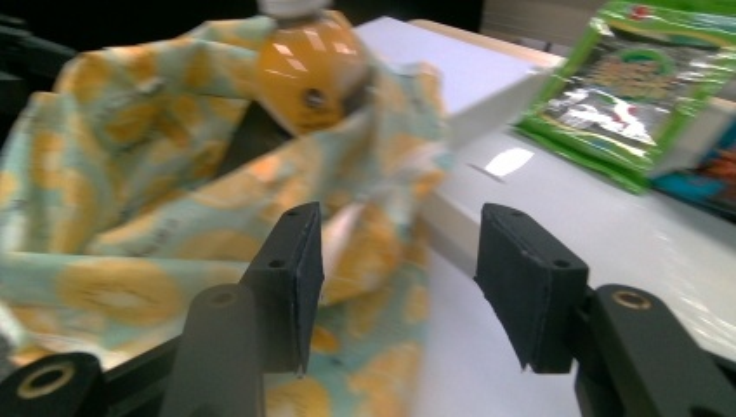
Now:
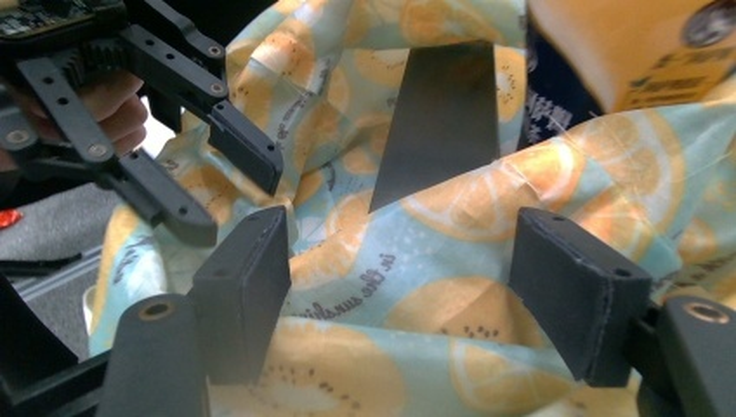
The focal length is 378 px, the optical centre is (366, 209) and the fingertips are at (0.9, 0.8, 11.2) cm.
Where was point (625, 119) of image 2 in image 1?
[302, 140]
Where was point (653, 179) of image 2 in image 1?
[312, 169]
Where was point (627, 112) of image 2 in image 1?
[303, 138]
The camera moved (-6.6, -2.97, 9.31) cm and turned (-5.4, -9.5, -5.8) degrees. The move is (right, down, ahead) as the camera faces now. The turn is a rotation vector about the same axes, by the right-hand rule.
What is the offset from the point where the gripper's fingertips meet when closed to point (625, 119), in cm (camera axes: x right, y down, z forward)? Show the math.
Match in image 1: (302, 140)
Lens distortion: small
Without the rotation = (302, 140) rotated by (5.4, 9.5, 5.8) degrees = (374, 100)
Shift in x = 374 − 625 = -251 px
Pixels from centre = 374 − 366 = 8 px
Depth = (focal length × move right − pixels from centre × move ahead) / shift = (378 × (-6.6) − 8 × 9.31) / (-251) = (-2494.8 − 74.48) / (-251) = -2569.28 / (-251) = 10.2 cm
Right of the camera = (x − centre x) × depth / focal length = (625 − 366) × 10.2 / 378 = 7.0 cm
Down from the camera = (y − centre y) × depth / focal length = (119 − 209) × 10.2 / 378 = -2.4 cm
From the fingertips = (right, down, depth) − fingertips = (7.0, -2.4, 10.2) − (0.9, 0.8, 11.2) = (6.1, -3.2, -1.0) cm
Between the fingers? no
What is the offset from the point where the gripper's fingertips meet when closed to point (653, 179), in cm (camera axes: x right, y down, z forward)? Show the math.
Match in image 1: (312, 169)
Lens distortion: small
Without the rotation = (312, 169) rotated by (5.4, 9.5, 5.8) degrees = (381, 131)
Shift in x = 381 − 653 = -272 px
Pixels from centre = 381 − 366 = 15 px
Depth = (focal length × move right − pixels from centre × move ahead) / shift = (378 × (-6.6) − 15 × 9.31) / (-272) = (-2494.8 − 139.65) / (-272) = -2634.45 / (-272) = 9.7 cm
Right of the camera = (x − centre x) × depth / focal length = (653 − 366) × 9.7 / 378 = 7.4 cm
Down from the camera = (y − centre y) × depth / focal length = (179 − 209) × 9.7 / 378 = -0.8 cm
From the fingertips = (right, down, depth) − fingertips = (7.4, -0.8, 9.7) − (0.9, 0.8, 11.2) = (6.5, -1.6, -1.5) cm
Between the fingers? no
